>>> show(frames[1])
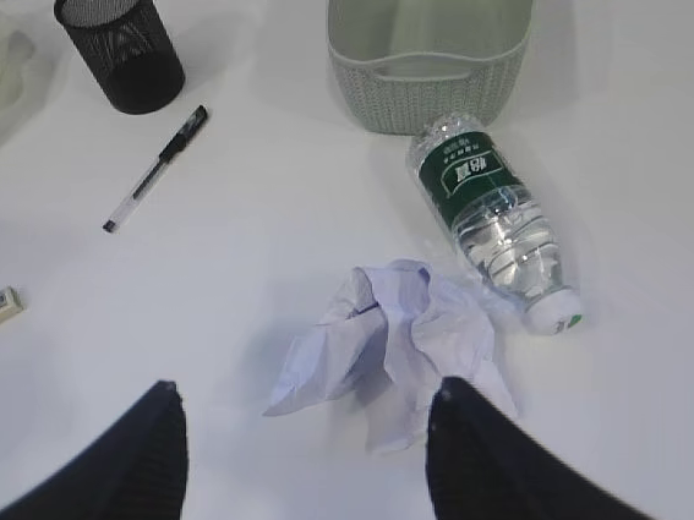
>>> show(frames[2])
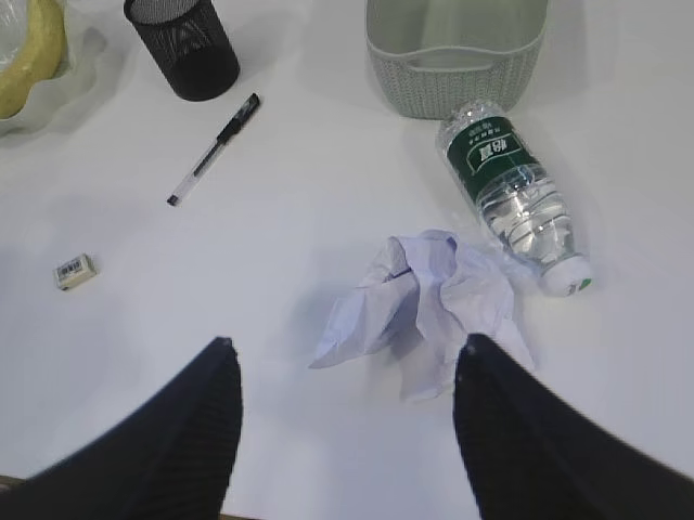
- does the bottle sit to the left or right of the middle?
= right
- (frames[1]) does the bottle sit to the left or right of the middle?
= right
